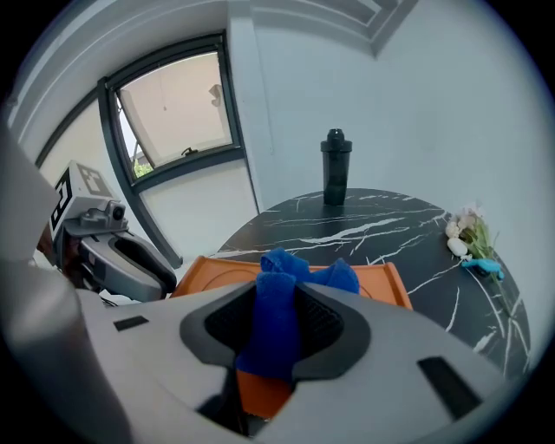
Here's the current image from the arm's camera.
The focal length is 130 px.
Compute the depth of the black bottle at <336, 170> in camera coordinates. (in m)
0.338 metres
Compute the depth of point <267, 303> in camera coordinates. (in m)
0.090 metres
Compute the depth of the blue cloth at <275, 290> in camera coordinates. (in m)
0.092 metres
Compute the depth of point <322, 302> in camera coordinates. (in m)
0.068 metres
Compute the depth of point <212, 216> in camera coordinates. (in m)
0.985 metres
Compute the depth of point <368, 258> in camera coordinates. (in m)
0.211 metres
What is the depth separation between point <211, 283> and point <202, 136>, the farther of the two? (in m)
0.735 metres
